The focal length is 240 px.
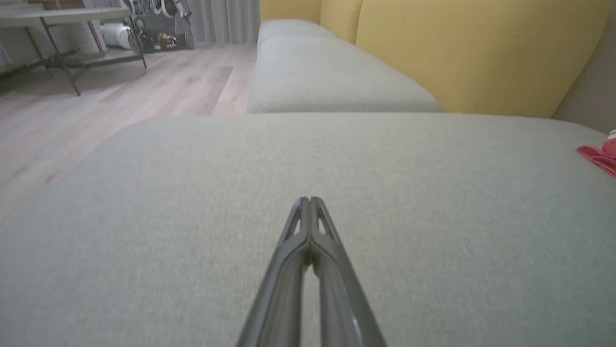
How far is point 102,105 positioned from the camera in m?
1.371

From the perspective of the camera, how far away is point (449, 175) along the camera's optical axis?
292mm

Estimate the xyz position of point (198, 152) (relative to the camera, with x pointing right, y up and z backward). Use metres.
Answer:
(-0.152, 0.044, -0.324)

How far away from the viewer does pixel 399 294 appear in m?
0.185

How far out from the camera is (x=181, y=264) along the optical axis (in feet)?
0.637

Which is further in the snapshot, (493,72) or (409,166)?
(493,72)

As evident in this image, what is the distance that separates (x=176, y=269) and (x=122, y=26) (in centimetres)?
353.3

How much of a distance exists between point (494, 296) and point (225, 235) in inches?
9.26

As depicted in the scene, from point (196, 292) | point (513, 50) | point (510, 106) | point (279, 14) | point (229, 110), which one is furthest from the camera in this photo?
point (279, 14)

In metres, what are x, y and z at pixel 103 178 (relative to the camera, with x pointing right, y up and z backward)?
(-0.253, 0.007, -0.282)

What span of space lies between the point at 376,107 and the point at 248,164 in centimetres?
45.6

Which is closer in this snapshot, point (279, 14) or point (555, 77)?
point (555, 77)

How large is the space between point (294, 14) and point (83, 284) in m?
2.926

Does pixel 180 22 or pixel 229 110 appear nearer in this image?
pixel 229 110

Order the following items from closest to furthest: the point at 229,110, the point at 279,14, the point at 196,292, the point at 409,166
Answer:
the point at 196,292 < the point at 409,166 < the point at 229,110 < the point at 279,14

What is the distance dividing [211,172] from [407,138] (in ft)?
0.956

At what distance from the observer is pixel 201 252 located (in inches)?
7.97

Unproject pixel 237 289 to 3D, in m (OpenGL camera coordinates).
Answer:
(-0.055, -0.083, -0.181)

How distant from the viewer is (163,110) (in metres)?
1.342

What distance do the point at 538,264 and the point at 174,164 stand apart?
1.342ft

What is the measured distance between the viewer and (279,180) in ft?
0.900

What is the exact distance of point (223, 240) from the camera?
0.212 metres

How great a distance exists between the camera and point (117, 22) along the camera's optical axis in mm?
2475
